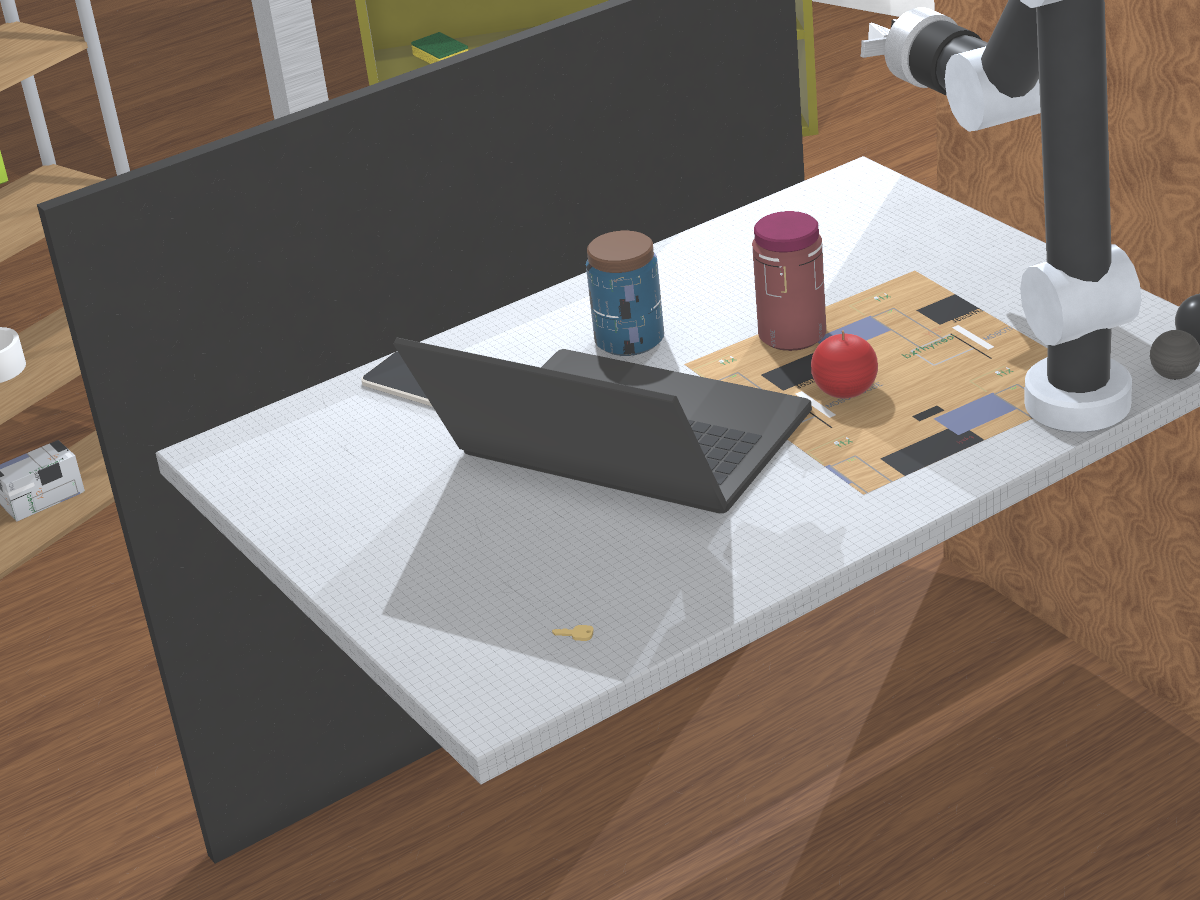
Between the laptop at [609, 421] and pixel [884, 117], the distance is 2.49 metres.
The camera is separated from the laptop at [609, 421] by 2.08 metres.
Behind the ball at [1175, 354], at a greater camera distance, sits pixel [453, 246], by 0.39 metres.
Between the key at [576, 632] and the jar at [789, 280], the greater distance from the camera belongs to the jar.
